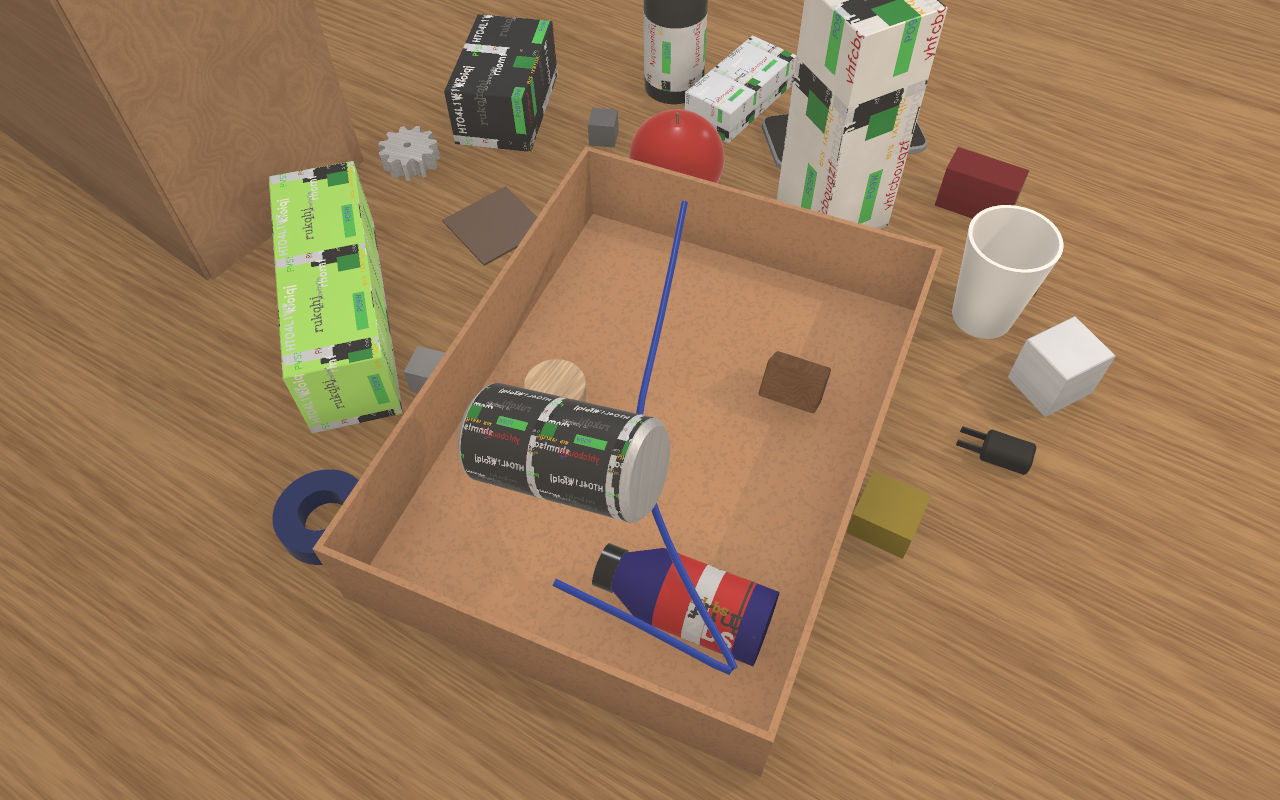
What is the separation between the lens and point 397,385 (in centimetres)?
75.7

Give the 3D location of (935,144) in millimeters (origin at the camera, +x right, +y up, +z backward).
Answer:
(278, 240, -918)

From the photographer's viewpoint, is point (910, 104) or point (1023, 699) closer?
point (1023, 699)

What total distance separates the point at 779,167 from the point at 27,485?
0.668 meters

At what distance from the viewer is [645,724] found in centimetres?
60.9

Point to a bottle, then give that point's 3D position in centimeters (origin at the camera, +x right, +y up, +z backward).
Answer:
(675,608), at (2.2, -13.0, -60.9)

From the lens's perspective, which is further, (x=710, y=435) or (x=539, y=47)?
(x=539, y=47)

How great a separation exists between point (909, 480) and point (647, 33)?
48.4 centimetres

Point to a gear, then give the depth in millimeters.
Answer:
[409,153], 892 millimeters

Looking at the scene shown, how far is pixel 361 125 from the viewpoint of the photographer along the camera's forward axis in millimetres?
944

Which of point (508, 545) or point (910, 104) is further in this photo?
point (910, 104)

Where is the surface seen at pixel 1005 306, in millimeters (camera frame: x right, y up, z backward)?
(279, 71, -744)

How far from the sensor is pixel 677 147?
81.4 cm

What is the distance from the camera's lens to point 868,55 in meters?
0.681

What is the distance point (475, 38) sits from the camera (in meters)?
0.919

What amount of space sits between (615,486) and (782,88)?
0.545 metres

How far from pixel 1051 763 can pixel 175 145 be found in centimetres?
74.5

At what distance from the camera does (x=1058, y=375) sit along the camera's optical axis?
708 millimetres

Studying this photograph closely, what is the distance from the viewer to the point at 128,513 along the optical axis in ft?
2.313
